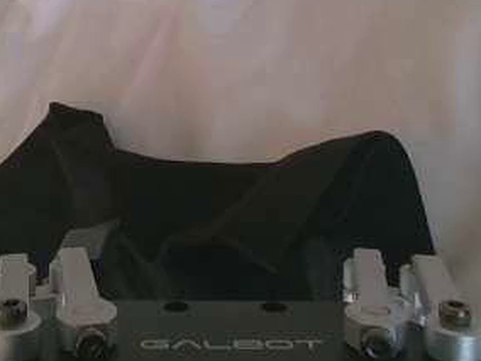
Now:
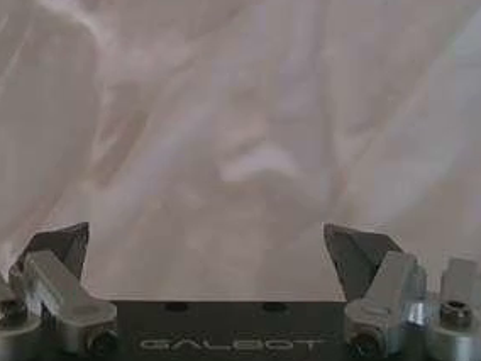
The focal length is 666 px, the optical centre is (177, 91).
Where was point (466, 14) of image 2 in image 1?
out of view
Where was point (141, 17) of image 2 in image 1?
out of view
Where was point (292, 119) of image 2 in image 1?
out of view
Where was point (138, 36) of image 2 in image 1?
out of view
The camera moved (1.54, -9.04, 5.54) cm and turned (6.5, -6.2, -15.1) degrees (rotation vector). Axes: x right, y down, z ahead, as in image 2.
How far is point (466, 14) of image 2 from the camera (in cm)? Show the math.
Same point in image 1: out of view, so can't triangulate
Depth by eye ≈ 32.8 cm
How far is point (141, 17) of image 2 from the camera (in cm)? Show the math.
Same point in image 1: out of view, so can't triangulate
Depth by eye ≈ 57.8 cm
